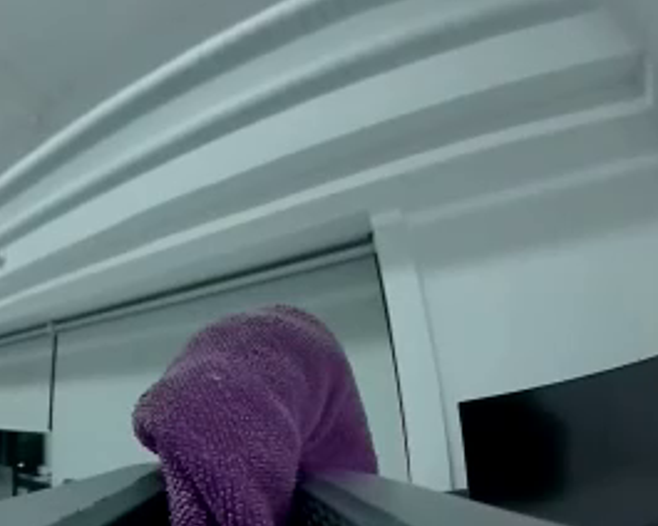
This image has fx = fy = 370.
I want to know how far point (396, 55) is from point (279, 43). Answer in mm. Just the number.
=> 292
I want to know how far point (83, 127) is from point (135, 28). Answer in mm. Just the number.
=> 1304
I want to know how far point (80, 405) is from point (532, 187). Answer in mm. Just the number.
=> 1990
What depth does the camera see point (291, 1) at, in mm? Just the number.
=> 731
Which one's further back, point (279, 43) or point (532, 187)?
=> point (532, 187)
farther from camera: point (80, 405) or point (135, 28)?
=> point (135, 28)
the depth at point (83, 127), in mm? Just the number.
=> 854
